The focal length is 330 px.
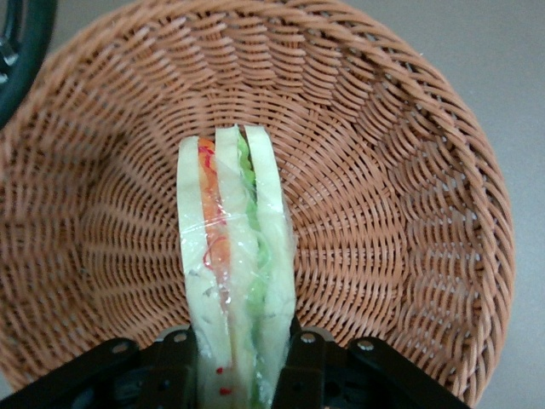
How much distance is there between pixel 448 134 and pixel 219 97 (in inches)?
5.24

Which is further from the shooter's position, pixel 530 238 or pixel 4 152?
pixel 530 238

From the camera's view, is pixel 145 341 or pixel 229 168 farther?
pixel 145 341

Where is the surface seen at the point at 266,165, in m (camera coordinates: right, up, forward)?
(-0.004, 0.022, 0.166)

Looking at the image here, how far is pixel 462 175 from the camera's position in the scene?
162 millimetres

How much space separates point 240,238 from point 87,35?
13.4 centimetres

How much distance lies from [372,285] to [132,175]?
171mm

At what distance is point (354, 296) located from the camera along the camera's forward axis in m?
0.210

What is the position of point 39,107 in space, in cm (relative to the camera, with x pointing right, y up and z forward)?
(-12.7, 5.5, 17.7)

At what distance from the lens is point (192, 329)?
128mm

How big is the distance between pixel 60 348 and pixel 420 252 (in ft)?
0.766

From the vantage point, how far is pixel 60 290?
21.7 cm

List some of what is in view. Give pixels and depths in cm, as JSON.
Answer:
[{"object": "sandwich", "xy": [231, 282], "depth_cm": 13.3}, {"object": "basket", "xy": [409, 214], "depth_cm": 19.9}]

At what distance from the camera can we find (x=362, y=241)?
0.672 ft

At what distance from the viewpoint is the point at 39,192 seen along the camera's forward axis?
20.0 centimetres

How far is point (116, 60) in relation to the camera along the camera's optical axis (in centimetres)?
17.9

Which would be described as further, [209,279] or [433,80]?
[433,80]

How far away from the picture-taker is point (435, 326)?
7.24 inches
